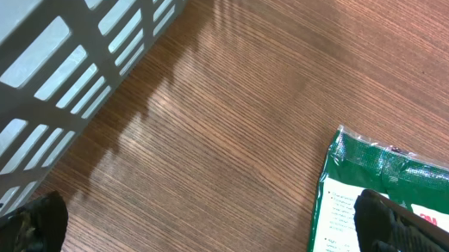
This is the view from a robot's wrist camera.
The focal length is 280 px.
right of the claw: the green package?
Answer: Yes
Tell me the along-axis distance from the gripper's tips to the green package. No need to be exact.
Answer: Around 11cm
